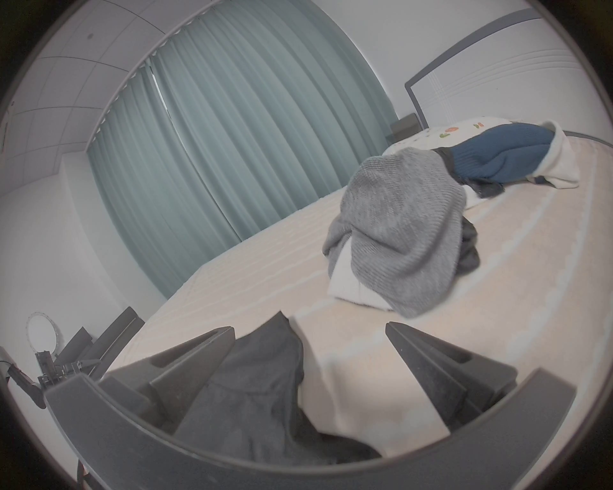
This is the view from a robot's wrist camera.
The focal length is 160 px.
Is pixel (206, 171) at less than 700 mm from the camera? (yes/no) No.
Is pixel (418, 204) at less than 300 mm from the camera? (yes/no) Yes.
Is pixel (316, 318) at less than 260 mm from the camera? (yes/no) Yes.
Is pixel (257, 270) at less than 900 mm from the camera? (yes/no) Yes.
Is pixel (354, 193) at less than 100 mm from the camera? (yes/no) No.
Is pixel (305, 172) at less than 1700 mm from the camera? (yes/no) Yes.
